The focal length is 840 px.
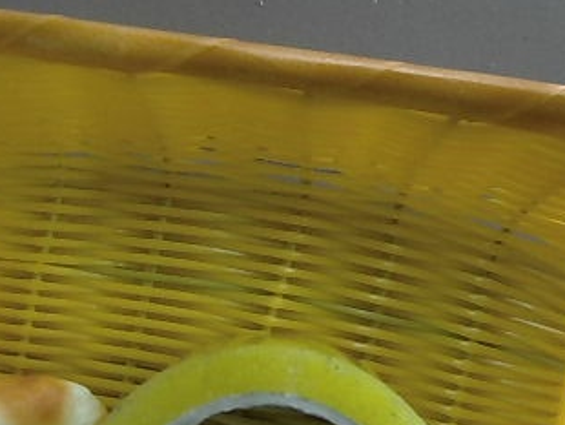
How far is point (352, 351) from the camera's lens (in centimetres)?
26.9

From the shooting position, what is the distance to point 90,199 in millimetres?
277

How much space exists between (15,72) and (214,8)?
0.268ft

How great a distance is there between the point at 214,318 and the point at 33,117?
0.08 metres

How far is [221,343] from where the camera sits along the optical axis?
27.0 centimetres

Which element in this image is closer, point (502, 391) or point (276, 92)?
point (276, 92)

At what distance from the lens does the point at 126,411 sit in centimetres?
21.8

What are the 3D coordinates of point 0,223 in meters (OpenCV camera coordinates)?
(-0.092, 0.004, 0.278)

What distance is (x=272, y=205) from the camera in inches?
10.74

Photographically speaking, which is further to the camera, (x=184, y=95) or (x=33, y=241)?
(x=33, y=241)

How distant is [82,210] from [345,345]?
96 mm

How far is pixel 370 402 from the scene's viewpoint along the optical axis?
0.713 ft

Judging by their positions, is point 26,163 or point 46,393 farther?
point 26,163

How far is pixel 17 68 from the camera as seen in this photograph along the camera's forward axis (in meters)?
0.23

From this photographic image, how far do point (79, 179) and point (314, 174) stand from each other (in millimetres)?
77

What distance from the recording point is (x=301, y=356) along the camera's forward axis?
21.9 centimetres

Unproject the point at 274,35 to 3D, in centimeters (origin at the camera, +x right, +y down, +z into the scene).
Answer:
(-0.3, -6.0, 28.6)

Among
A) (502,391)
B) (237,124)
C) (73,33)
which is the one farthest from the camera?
(502,391)

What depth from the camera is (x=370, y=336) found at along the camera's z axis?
10.56 inches

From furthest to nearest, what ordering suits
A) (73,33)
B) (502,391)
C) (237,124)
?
(502,391) → (237,124) → (73,33)

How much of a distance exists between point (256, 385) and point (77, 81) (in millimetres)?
95

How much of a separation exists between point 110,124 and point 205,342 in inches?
2.95

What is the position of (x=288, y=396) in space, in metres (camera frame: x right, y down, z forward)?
(0.002, 0.048, 0.218)
